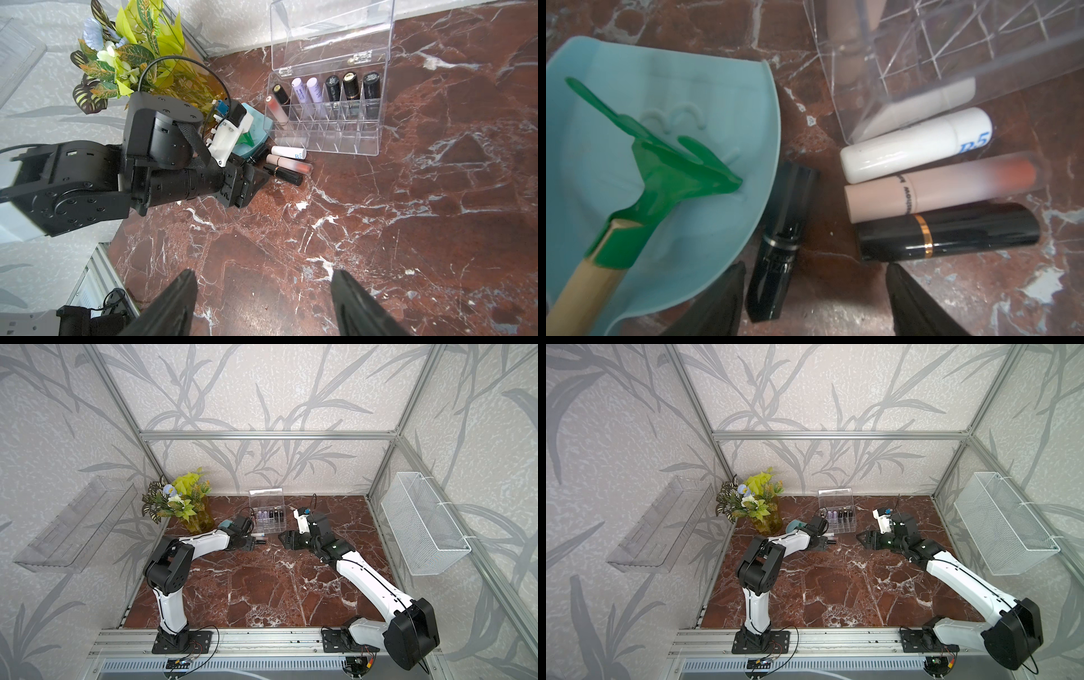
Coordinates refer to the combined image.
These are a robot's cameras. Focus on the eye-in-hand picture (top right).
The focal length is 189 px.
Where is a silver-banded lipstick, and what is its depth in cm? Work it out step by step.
Pixel: (779, 239)
Edge pixels: (762, 240), (799, 248)
Apparent span = sqrt((799 - 762)^2 + (248 - 240)^2) = 38 px
True span: about 1.9 cm
Distance from the camera = focal length * true span / apparent span = 189 * 1.9 / 38 = 9.4 cm
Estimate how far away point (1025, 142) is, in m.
0.10
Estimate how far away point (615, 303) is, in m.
0.09
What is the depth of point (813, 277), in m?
0.11
